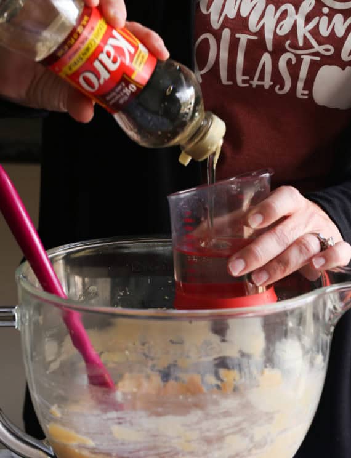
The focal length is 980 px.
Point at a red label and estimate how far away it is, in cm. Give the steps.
Pixel: (102, 61)
Opposite edges: (66, 39), (144, 85)
Span in the image = √((144 - 66)² + (85 - 39)²) = 91 px
Physical span ≈ 6.3 cm
Depth = focal length × physical span / span in the image = 980 × 6.3 / 91 = 67.8 cm
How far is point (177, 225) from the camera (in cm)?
76.9
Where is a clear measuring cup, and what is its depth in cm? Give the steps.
Pixel: (215, 241)
Opposite edges: (205, 308), (225, 180)
Span in the image = √((225 - 205)² + (308 - 180)²) = 130 px
Physical span ≈ 10.2 cm
Depth = focal length × physical span / span in the image = 980 × 10.2 / 130 = 76.9 cm
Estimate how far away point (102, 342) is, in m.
0.649
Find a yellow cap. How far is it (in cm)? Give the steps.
Pixel: (205, 143)
Opposite edges: (183, 165), (225, 124)
Span in the image = √((225 - 183)² + (165 - 124)²) = 59 px
Physical span ≈ 4.5 cm
Depth = focal length × physical span / span in the image = 980 × 4.5 / 59 = 74.7 cm
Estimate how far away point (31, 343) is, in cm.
67.4
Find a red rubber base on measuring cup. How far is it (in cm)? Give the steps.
Pixel: (219, 297)
Opposite edges: (175, 297), (277, 298)
Span in the image = √((277 - 175)² + (298 - 297)²) = 102 px
Physical span ≈ 7.8 cm
Depth = focal length × physical span / span in the image = 980 × 7.8 / 102 = 74.9 cm
